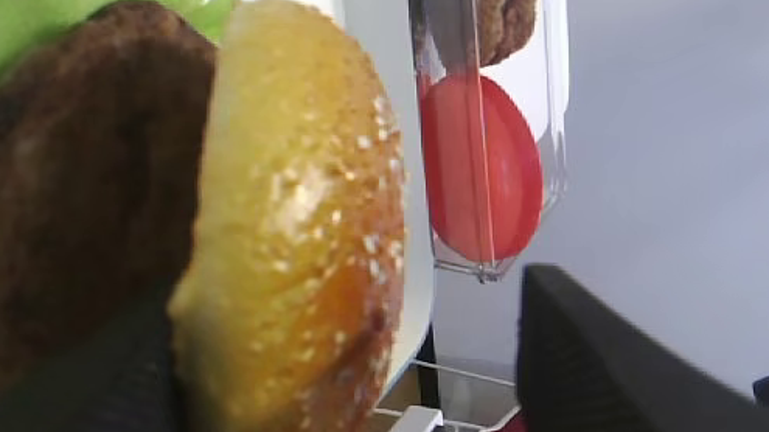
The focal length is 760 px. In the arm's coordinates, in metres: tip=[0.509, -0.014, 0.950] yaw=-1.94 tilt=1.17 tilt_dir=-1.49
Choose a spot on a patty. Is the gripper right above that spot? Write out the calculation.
Patty: pixel (76, 187)
Spot straight below the gripper: (362, 350)
Offset right in the picture ≈ -0.009 m
Offset up in the picture ≈ 0.026 m
Picture right, in the arm's axes = (cos(yaw), sin(yaw)) = (cos(-1.94), sin(-1.94)) = (-0.361, -0.933)
Picture up, in the arm's axes = (-sin(yaw), cos(yaw)) = (0.933, -0.361)
Move = offset right * picture right + offset up * picture up = -0.009 * (-0.361, -0.933) + 0.026 * (0.933, -0.361) = (0.028, -0.001) m
Target = tip + move = (0.509, -0.014) + (0.028, -0.001) = (0.537, -0.015) m
Distance to move = sqrt(0.028^2 + (-0.001)^2) = 0.028 m
Lined up (within 0.02 m)? 0.028 >= 0.02, so no
